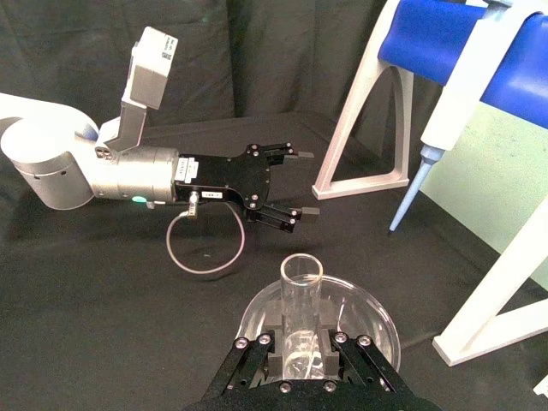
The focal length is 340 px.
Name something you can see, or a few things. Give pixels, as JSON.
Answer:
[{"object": "tube", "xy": [301, 295]}, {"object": "beaker", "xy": [370, 311]}]

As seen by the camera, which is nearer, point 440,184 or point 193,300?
point 193,300

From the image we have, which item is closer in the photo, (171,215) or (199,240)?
(199,240)

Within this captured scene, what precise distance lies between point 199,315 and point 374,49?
37.5 cm

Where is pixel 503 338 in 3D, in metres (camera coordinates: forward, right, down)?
(0.325, 0.224, 0.129)

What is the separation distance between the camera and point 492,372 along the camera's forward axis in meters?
0.309

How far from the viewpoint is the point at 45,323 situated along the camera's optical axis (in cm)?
33.6

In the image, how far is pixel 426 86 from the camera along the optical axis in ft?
2.526

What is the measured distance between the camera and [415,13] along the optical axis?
365mm

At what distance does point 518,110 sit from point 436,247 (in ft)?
0.737

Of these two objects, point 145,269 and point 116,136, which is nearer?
point 116,136

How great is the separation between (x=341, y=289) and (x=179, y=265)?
208 millimetres

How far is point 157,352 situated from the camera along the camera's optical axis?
31.5 centimetres

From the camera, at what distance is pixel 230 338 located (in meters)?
0.329

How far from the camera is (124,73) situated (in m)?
0.665

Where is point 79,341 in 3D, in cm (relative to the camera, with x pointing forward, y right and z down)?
(32.2, -18.7, 13.0)

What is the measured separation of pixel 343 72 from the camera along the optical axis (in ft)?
2.532

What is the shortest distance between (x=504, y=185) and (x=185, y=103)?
0.711 metres
